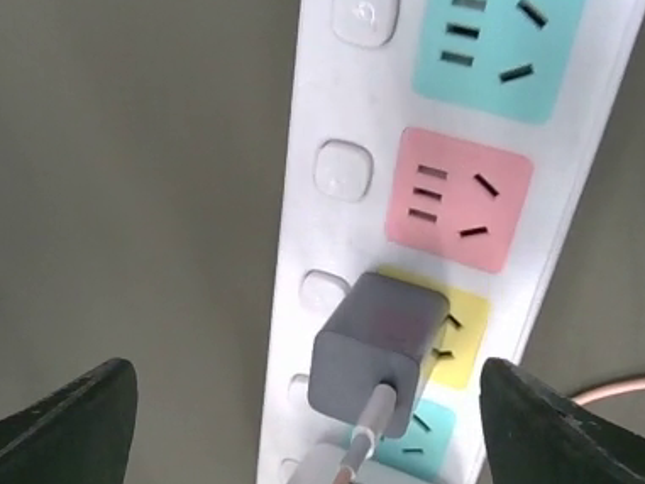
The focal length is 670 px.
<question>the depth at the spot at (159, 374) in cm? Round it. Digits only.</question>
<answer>30</answer>
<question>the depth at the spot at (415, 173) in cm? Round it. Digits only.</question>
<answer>17</answer>
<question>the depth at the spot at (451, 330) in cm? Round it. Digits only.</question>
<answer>19</answer>
